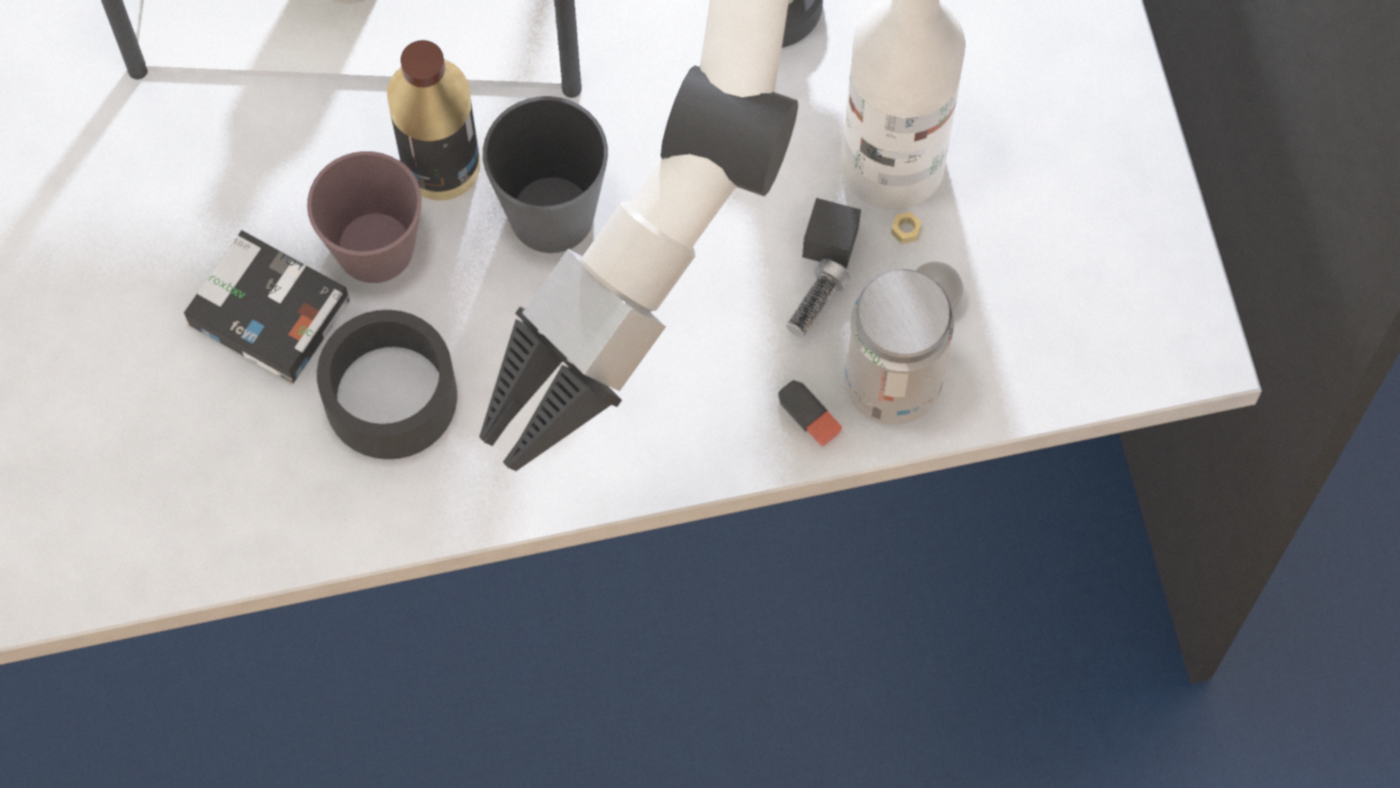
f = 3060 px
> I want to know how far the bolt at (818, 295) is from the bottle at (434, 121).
0.30 meters
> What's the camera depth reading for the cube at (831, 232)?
2.17 meters
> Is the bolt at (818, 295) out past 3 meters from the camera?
no
